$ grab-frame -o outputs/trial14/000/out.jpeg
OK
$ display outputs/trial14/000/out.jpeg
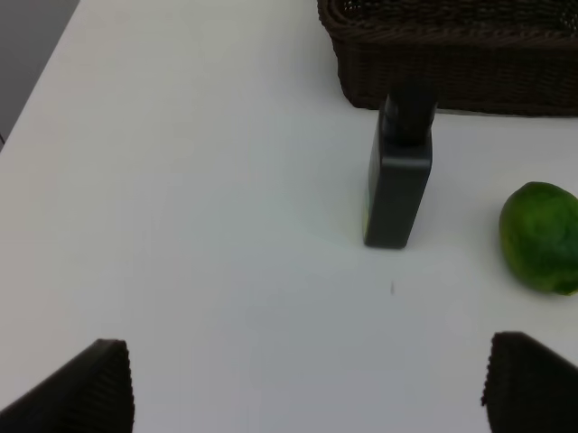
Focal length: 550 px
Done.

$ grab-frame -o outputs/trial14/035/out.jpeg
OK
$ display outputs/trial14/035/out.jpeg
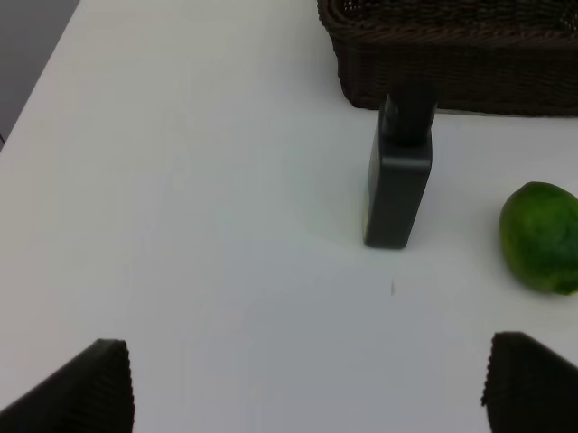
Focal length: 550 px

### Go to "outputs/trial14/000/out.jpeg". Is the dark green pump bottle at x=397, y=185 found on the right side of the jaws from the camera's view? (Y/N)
Y

